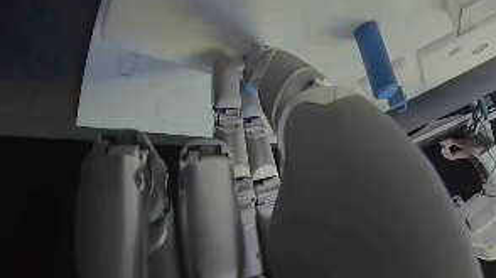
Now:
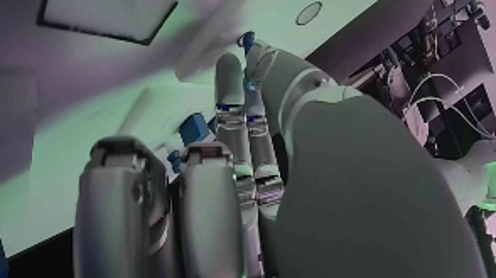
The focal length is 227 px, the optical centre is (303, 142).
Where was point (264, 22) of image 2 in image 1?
[464, 46]
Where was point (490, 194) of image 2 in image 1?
out of view
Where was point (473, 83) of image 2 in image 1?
out of view
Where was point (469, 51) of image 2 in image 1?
out of view
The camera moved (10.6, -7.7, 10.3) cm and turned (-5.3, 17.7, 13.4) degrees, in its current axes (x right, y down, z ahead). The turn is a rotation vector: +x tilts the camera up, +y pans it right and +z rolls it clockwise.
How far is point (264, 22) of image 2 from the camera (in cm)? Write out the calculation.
Match in image 1: (464, 46)
Lens distortion: too large to triangulate
Depth by eye ≈ 12.9 cm
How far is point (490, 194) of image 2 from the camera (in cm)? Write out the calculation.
Match in image 1: out of view, so can't triangulate
Depth by eye ≈ 37.5 cm
